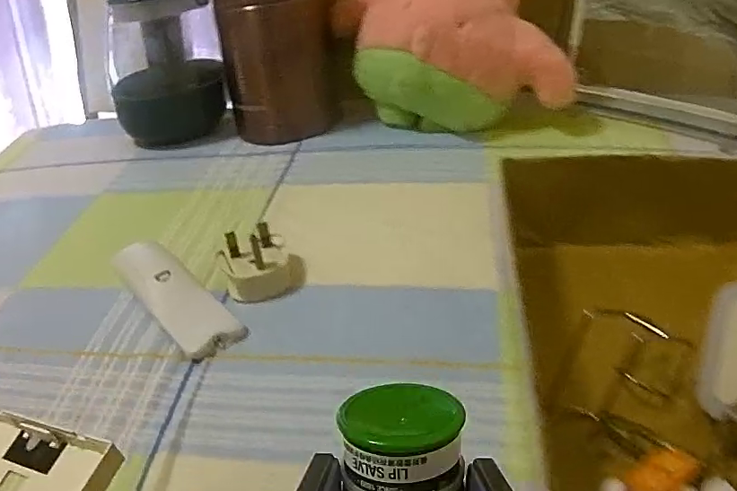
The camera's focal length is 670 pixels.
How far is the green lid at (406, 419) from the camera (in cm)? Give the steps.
Actual size ≈ 2.7 cm
Opposite edges: (337, 419), (465, 419)
Size in pixels = 465 - 337 = 128 px
Depth = focal length · actual size / size in pixels = 670 · 2.7 / 128 = 14.1 cm
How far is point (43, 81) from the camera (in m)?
1.533
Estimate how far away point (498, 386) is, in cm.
34.3
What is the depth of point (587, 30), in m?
0.605
